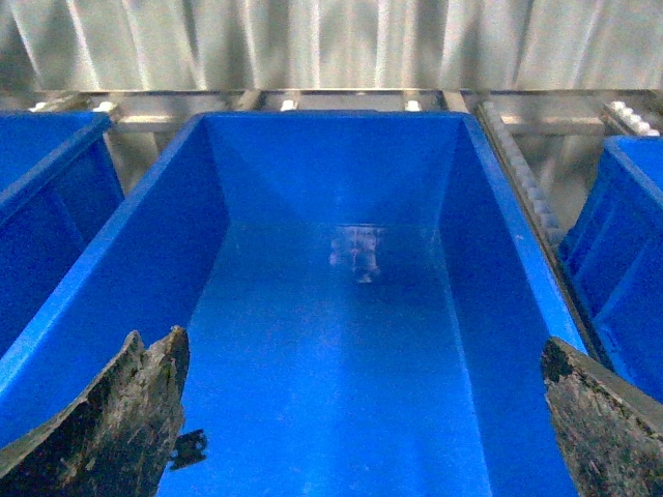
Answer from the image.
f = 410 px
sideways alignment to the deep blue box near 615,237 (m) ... right 0.28
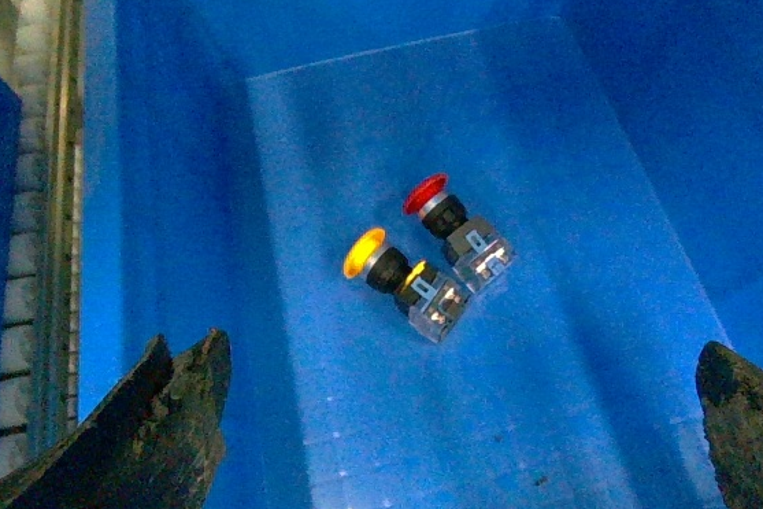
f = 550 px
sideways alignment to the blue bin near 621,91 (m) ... right 0.15
